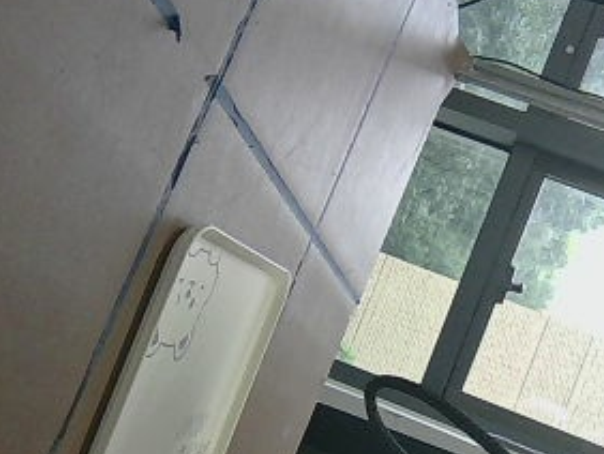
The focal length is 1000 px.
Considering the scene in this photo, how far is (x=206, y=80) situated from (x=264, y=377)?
1.549ft

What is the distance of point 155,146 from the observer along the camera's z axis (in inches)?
24.44

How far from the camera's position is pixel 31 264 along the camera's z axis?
0.53 metres

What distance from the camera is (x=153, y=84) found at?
1.935 ft

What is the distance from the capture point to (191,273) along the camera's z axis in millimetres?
745

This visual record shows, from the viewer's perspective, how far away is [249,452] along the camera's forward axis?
1.11 meters

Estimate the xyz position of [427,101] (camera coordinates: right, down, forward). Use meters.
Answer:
(0.174, -0.172, 1.386)

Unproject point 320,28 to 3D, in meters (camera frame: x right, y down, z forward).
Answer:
(0.016, -0.162, 0.840)

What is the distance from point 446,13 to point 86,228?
0.83m

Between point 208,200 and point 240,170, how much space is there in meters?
0.05

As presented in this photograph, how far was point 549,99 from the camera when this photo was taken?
4.499 ft

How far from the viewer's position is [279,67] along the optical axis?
0.78 m

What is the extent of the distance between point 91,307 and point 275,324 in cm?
38.7

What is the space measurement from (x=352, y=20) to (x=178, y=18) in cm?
34.8

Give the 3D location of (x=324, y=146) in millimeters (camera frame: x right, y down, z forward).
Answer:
(22, -77, 977)

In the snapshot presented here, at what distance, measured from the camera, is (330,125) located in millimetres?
975

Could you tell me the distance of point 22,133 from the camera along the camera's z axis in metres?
0.48
